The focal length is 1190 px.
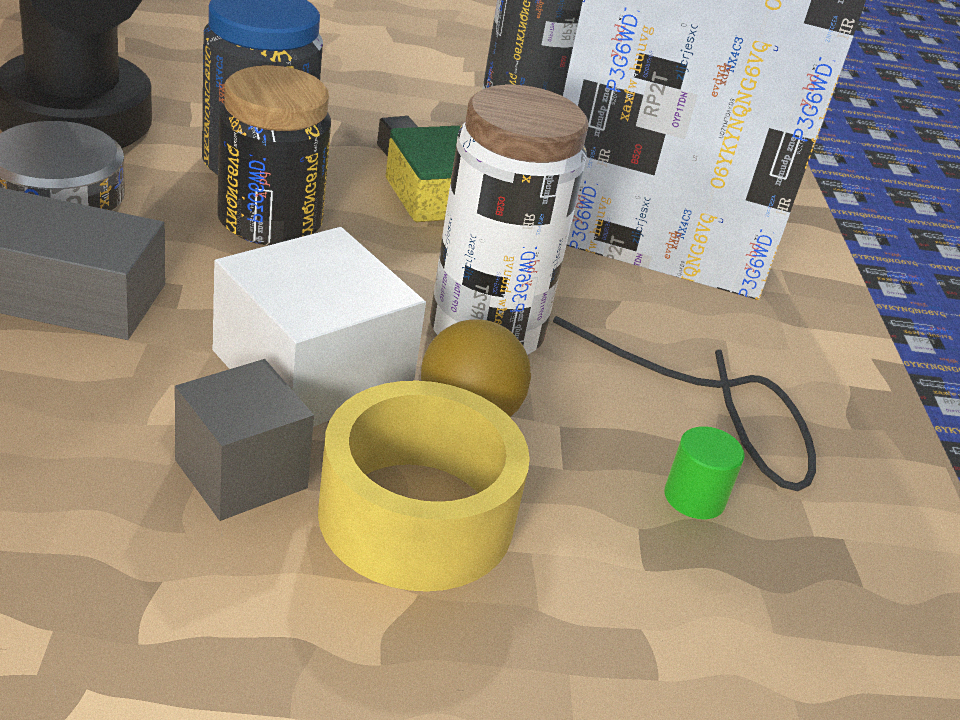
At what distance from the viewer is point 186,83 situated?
93.7cm

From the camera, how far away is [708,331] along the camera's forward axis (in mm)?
770

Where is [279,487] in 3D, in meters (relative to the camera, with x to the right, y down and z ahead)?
(-0.099, 0.063, 0.587)

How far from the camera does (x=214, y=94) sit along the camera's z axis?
0.79m

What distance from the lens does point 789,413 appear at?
2.340 feet

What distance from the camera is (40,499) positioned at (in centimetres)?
56.8

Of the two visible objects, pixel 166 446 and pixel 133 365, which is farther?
pixel 133 365

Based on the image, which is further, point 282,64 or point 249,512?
point 282,64

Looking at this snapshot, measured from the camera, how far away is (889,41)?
10.794 ft

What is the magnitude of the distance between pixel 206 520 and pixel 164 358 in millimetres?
129

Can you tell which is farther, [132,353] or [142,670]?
[132,353]

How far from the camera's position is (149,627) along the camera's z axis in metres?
0.52

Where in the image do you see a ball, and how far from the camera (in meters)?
[480,362], 0.618 meters

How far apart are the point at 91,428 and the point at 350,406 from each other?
141 millimetres

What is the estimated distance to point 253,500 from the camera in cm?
58.1

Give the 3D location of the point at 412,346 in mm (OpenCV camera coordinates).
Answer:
(-37, -7, 653)

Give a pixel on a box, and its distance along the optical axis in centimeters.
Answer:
(317, 317), 61.1 centimeters

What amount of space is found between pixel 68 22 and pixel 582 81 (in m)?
0.34

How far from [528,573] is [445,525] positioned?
0.218ft
